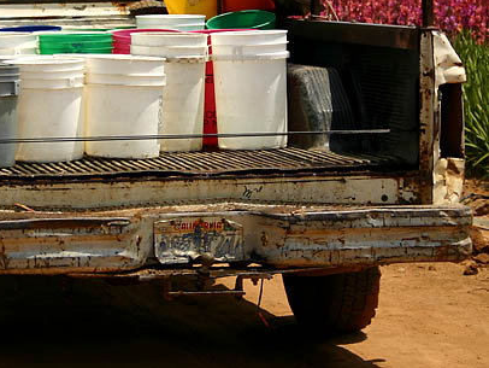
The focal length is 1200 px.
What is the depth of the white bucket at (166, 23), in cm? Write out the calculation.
Endpoints: (135, 22), (205, 22)
Real size ≈ 35.0 cm
Size in the image = 205 - 135 = 70 px
Depth = focal length * real size / size in the image = 1200 * 35.0 / 70 = 600.0 cm
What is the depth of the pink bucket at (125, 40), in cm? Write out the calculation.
Endpoints: (112, 35), (179, 32)
Real size ≈ 30.7 cm
Size in the image = sqrt((179 - 112)^2 + (35 - 32)^2) = 67 px
Depth = focal length * real size / size in the image = 1200 * 30.7 / 67 = 549.9 cm
